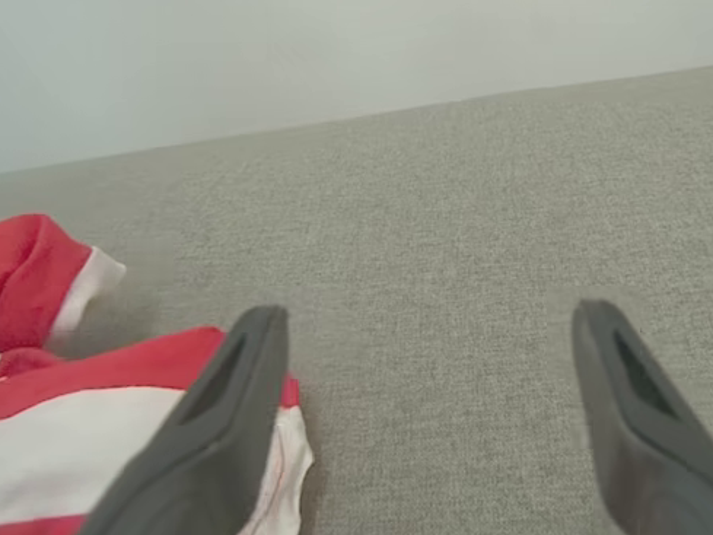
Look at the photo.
<question>Say the depth of the spot at pixel (626, 37).</question>
<answer>approximately 0.564m</answer>
<question>Between the spot at pixel (28, 152) and the spot at pixel (197, 251), which is nearer the lens?</question>
<answer>the spot at pixel (197, 251)</answer>
<question>How far does the spot at pixel (41, 356) sit from the spot at pixel (136, 162)?</question>
<answer>approximately 0.257m</answer>
